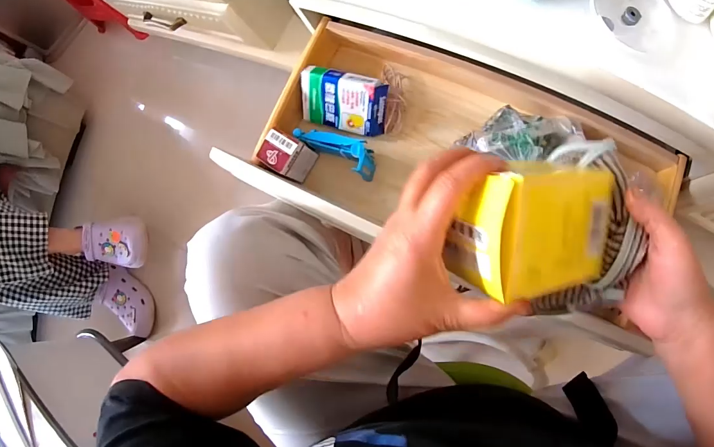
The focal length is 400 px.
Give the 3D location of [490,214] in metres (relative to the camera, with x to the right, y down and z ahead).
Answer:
(0.073, -0.004, 0.209)

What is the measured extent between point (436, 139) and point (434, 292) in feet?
1.176

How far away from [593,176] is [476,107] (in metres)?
0.309

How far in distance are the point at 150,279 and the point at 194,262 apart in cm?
67.4

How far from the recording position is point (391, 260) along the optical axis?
22.5cm

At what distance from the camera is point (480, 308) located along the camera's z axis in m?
0.215

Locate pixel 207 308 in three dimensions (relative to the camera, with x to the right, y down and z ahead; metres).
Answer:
(-0.130, 0.074, 0.321)

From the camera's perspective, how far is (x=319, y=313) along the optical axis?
237 mm

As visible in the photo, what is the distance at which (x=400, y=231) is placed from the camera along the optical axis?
0.744 feet

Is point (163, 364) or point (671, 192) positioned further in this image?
point (671, 192)

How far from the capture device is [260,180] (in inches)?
18.10

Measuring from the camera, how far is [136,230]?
2.418ft

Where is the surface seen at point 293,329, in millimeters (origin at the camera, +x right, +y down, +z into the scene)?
(-39, 65, 236)

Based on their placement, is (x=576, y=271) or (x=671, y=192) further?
(x=671, y=192)

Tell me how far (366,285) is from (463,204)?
0.248ft

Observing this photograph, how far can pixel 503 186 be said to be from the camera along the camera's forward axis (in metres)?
0.201

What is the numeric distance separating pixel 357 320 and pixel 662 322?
0.694ft

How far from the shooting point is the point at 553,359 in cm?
57.9

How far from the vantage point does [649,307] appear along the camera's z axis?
0.711 feet

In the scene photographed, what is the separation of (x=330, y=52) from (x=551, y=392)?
56.7 centimetres
